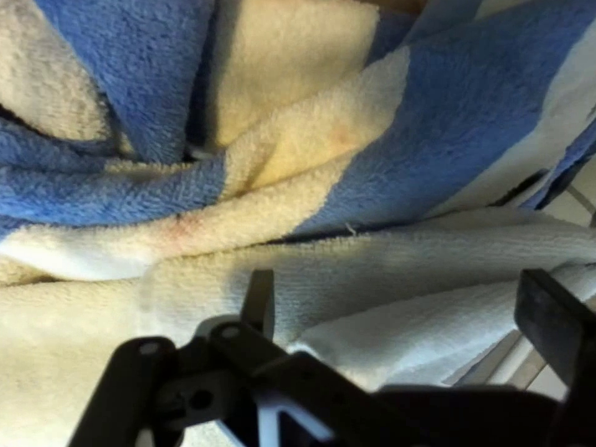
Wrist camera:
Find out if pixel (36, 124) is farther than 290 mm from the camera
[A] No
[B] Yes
[A]
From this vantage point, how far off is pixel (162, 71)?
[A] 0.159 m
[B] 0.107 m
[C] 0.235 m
[A]
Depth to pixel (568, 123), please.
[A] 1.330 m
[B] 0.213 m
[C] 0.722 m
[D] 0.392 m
[B]
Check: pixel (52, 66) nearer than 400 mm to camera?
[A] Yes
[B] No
[A]
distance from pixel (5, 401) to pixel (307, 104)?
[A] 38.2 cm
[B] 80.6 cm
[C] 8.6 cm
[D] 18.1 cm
[D]
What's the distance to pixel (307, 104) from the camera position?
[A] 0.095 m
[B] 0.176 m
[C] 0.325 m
[B]
